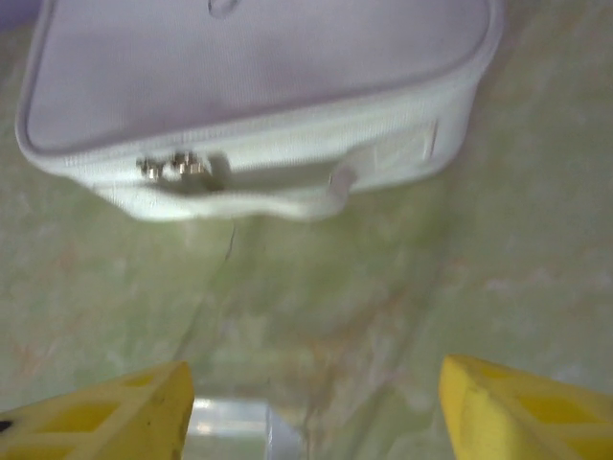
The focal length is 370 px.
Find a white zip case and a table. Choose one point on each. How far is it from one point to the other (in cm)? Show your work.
White zip case: at (260, 106), depth ≈ 17.0 cm
Table: at (536, 249), depth ≈ 21.0 cm
Gap across the image ≈ 16.6 cm
Depth gap = 21.0 − 17.0 = 4.0 cm
Total distance = √(gap across the image² + depth gap²) = √(16.6² + 4.0²) = 17.1 cm
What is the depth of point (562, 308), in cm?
19.8
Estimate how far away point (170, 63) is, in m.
0.192
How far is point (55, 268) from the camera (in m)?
0.275
